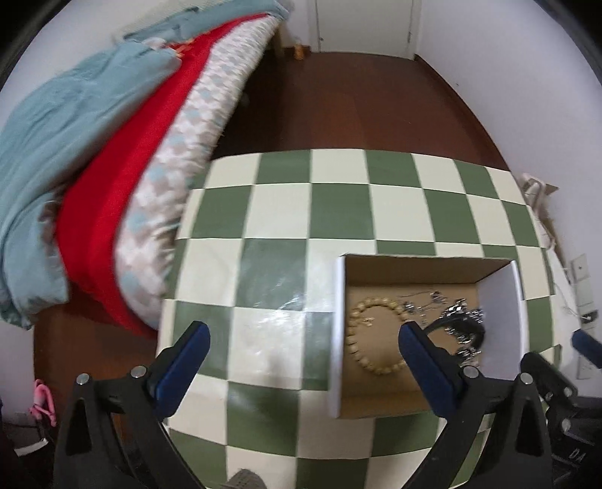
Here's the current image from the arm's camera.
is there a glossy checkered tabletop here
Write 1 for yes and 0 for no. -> 1
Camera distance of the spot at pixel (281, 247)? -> About 25.0 cm.
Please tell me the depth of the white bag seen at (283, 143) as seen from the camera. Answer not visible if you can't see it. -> not visible
